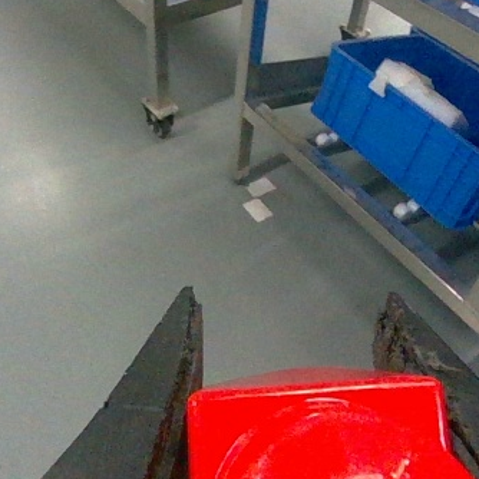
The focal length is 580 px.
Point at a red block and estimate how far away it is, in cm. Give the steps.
Position in the image: (307, 438)
Edges: (190, 438), (449, 438)
Apparent size = 449 − 190 = 259 px
True size ≈ 3.2 cm
Distance from the camera = focal length × true size ÷ apparent size = 580 × 3.2 ÷ 259 = 7.2 cm
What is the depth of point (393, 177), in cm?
112.6
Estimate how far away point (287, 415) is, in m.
0.071
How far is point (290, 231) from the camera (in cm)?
137.0
